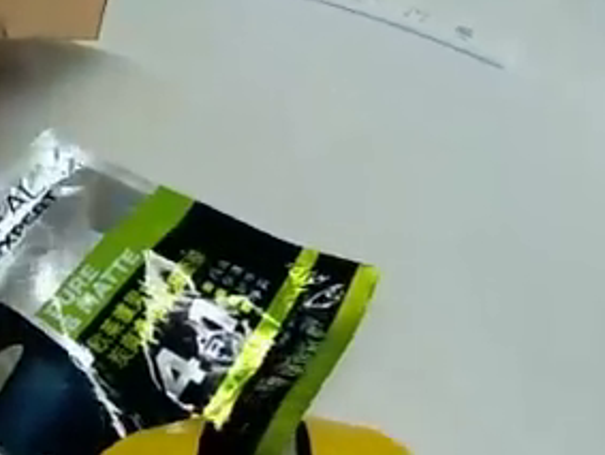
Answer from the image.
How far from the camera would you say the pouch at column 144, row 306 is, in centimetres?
14.2 centimetres.

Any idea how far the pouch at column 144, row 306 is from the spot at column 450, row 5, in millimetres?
369 millimetres.

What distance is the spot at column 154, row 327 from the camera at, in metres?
0.137 metres.

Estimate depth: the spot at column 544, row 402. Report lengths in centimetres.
13.8 centimetres.

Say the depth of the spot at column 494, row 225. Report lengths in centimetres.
19.0 centimetres.

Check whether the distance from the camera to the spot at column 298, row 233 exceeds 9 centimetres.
Yes.

